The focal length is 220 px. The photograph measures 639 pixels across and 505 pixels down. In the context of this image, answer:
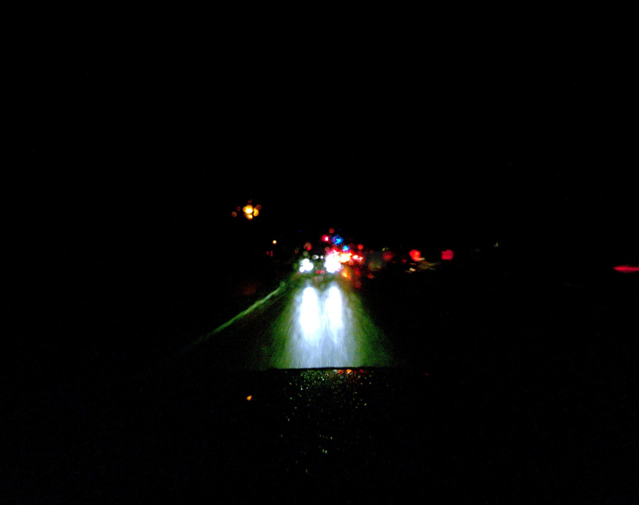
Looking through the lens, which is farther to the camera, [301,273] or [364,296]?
[301,273]

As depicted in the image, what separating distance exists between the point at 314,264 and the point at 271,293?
491 cm

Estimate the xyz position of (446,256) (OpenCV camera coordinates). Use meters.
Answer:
(6.76, 0.10, 12.03)

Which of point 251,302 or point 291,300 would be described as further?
point 291,300

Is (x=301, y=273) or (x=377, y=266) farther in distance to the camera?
(x=377, y=266)

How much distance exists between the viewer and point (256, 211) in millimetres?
21868

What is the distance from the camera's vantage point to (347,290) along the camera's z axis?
10046 millimetres

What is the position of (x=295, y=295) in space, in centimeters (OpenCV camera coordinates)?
(-103, 166, 922)

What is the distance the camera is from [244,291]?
9.86m

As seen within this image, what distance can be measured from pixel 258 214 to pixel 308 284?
475 inches

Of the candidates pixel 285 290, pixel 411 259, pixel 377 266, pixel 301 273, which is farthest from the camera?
pixel 377 266

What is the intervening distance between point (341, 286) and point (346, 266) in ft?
50.9

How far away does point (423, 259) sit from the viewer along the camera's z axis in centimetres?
1205

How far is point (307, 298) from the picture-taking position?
8.52m

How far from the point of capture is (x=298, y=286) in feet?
38.6

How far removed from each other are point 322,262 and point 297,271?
5222 millimetres

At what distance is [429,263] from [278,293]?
26.6 ft

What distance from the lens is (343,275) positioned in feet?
55.3

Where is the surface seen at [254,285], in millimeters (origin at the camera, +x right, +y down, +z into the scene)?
(-3507, 1583, 11799)

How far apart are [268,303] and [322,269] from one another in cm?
675

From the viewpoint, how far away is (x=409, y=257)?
43.9 feet

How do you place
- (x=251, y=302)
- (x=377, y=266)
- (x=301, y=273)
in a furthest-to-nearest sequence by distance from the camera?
(x=377, y=266)
(x=301, y=273)
(x=251, y=302)

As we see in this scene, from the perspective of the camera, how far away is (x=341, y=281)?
13123 mm
